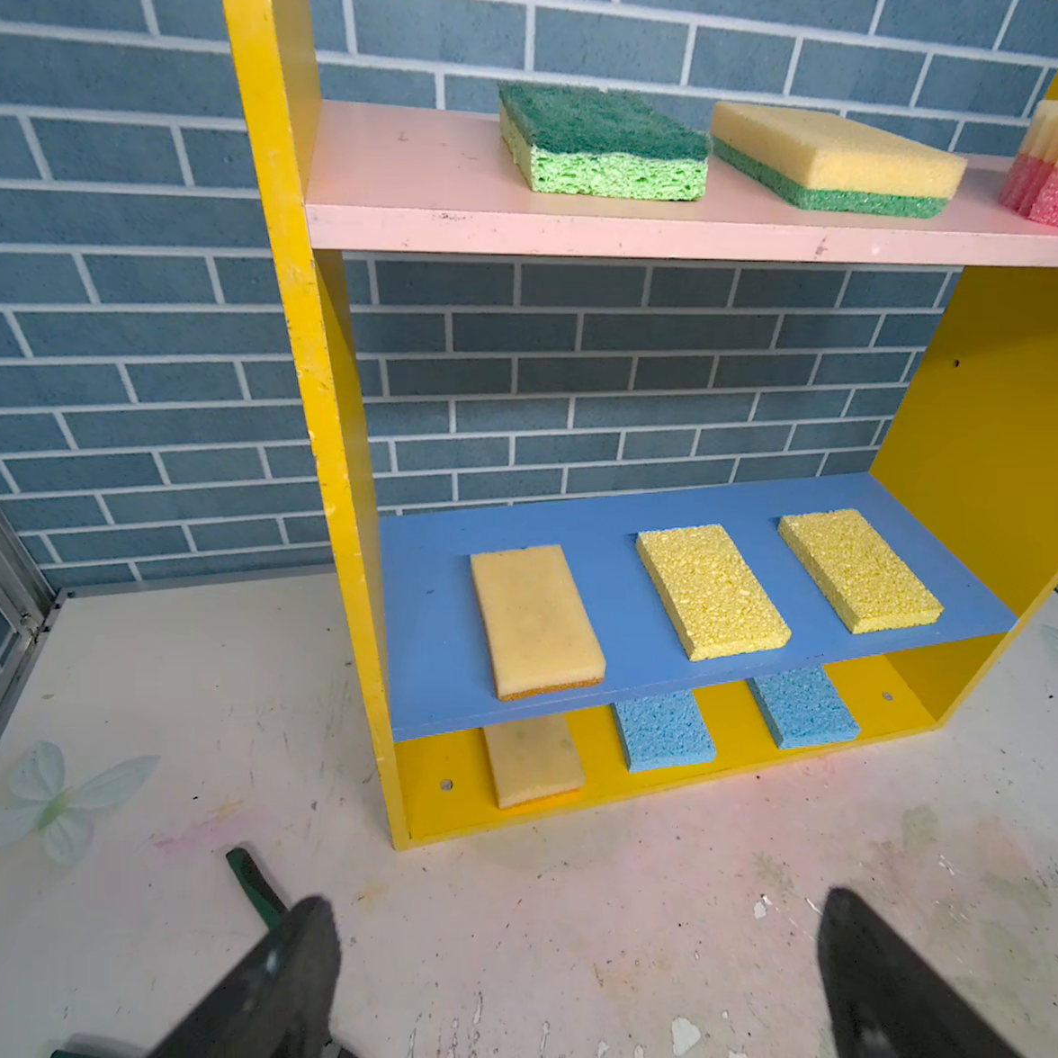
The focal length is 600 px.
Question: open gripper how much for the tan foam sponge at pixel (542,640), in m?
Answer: around 0.068 m

